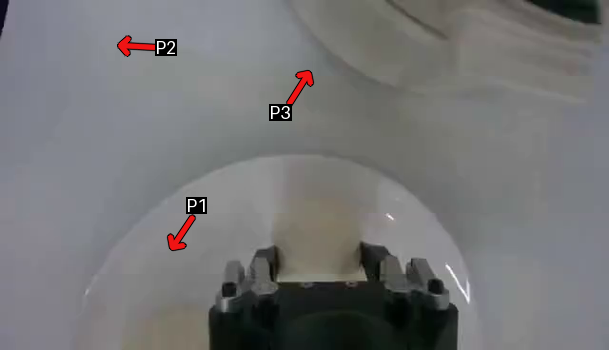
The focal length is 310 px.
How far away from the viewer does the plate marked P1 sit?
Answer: Around 217 millimeters
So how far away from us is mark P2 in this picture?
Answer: Around 230 millimeters
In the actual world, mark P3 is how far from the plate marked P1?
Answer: Around 172 millimeters
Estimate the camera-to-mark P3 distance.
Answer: Around 260 millimeters
